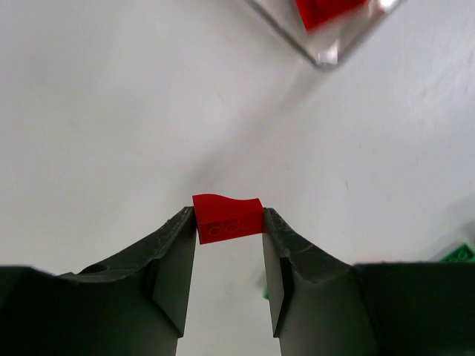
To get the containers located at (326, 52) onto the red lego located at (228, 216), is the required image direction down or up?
down
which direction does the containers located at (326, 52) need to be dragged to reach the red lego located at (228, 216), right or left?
left
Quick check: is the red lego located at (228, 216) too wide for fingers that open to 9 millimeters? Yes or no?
Yes
